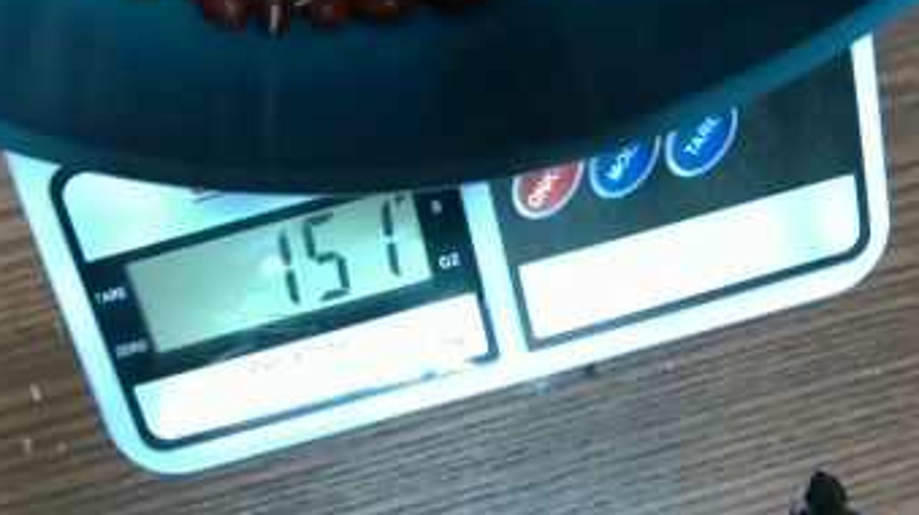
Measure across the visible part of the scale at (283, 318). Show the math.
Physical size ~ 15.3 cm
Edge pixels: (66, 318), (885, 206)
Size in the image = sqrt((885 - 66)**2 + (318 - 206)**2) = 827 px
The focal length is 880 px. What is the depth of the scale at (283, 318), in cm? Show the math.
Distance = focal length * physical size / size in the image = 880 * 15.3 / 827 = 16.3 cm
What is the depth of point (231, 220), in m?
0.16
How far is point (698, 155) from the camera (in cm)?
16.0
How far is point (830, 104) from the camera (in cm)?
15.9
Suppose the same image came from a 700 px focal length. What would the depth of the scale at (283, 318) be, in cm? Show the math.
Distance = focal length * physical size / size in the image = 700 * 15.3 / 827 = 13.0 cm
